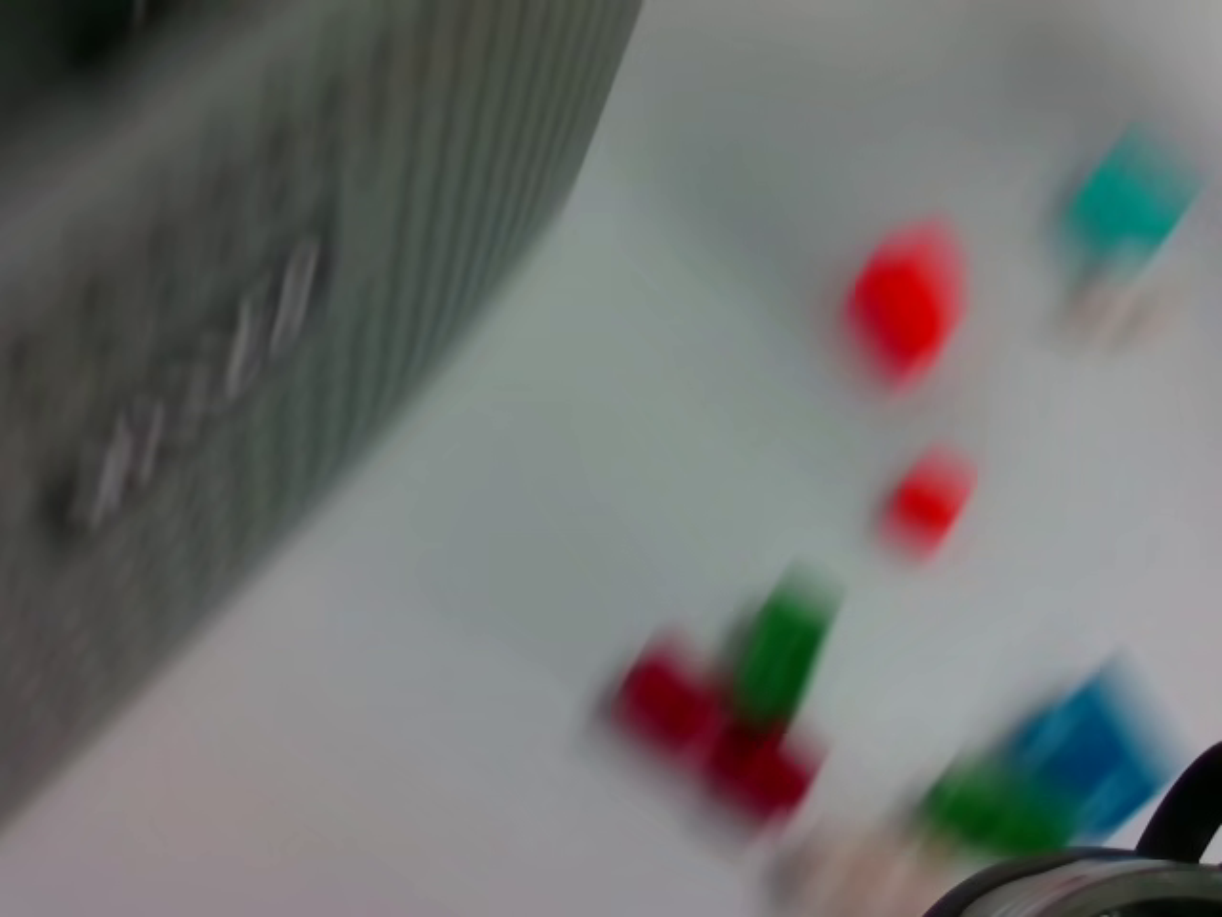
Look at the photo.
the green block at (791, 625) breadth (centimeters)	1.6
the red block at (757, 772) width (centimeters)	2.3
